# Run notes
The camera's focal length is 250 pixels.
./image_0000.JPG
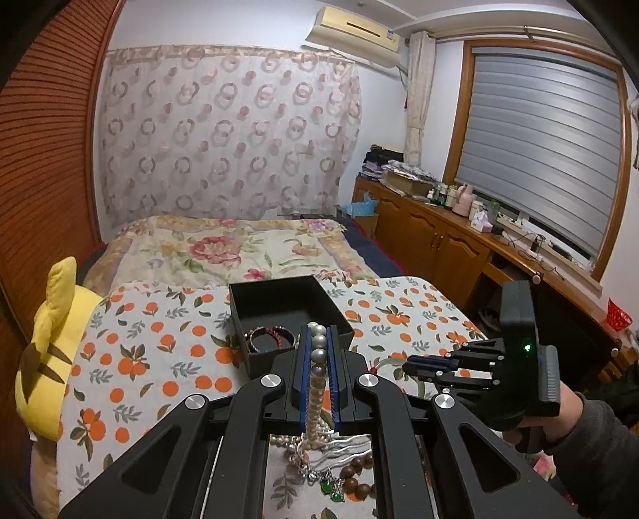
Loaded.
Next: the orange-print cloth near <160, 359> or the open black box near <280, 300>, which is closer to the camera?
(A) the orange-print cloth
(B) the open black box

(A) the orange-print cloth

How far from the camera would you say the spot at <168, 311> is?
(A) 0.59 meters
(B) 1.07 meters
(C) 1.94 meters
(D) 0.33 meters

(D) 0.33 meters

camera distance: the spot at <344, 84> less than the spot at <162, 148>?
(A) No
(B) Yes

(A) No

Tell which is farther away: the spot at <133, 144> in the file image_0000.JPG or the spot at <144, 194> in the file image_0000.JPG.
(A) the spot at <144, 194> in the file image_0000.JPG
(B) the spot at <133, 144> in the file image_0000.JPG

(A) the spot at <144, 194> in the file image_0000.JPG

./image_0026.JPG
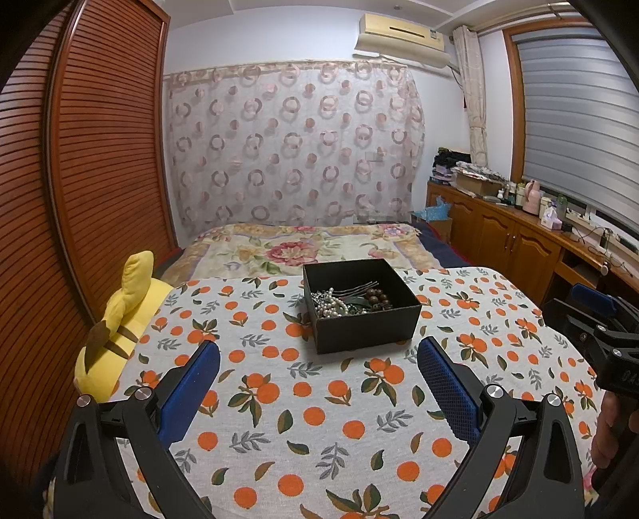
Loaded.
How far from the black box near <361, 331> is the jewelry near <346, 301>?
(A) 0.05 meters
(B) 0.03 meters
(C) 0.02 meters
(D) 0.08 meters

(D) 0.08 meters

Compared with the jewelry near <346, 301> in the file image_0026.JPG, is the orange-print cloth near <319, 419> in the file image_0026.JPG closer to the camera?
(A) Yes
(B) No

(A) Yes

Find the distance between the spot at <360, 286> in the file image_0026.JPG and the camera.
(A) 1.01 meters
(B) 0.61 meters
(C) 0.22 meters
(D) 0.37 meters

(D) 0.37 meters

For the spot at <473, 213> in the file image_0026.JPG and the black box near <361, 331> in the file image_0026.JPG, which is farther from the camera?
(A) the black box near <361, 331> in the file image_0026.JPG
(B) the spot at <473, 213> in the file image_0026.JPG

(B) the spot at <473, 213> in the file image_0026.JPG

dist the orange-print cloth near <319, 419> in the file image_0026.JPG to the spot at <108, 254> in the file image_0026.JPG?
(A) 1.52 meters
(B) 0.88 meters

(B) 0.88 meters

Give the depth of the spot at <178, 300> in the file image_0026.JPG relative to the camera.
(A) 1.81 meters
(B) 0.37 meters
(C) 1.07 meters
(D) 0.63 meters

(B) 0.37 meters

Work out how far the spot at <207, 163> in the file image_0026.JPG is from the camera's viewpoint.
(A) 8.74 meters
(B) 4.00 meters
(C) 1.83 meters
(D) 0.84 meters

(C) 1.83 meters

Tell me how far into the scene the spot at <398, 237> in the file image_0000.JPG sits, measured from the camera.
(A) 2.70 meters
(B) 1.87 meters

(B) 1.87 meters

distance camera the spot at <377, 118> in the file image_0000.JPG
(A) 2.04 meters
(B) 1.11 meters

(A) 2.04 meters

